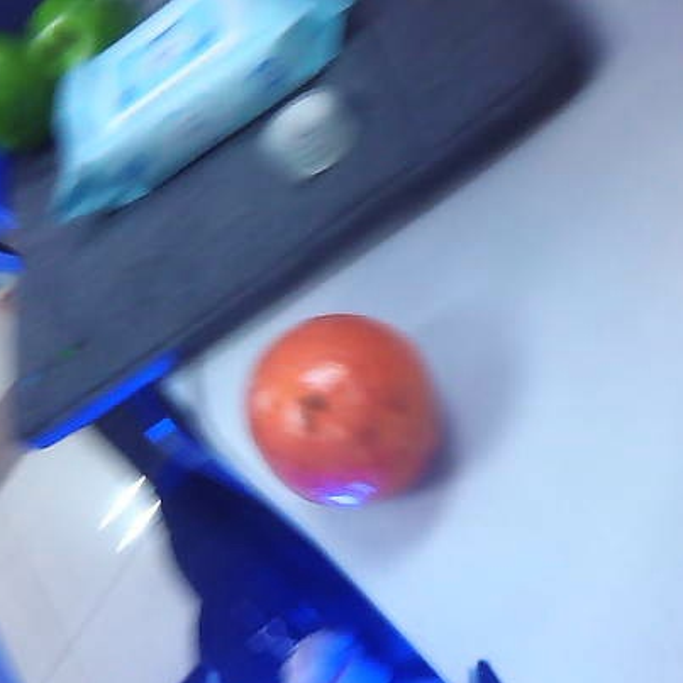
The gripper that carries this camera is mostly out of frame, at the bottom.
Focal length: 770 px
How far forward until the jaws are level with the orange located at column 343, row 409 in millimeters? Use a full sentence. Measured along the approach axis, the fingertips are short of the orange located at column 343, row 409 by 171 mm.
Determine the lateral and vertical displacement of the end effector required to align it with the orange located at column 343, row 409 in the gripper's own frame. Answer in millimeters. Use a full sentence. To line the gripper up with the orange located at column 343, row 409 in its own frame, it should move 22 mm to the left and 76 mm down.
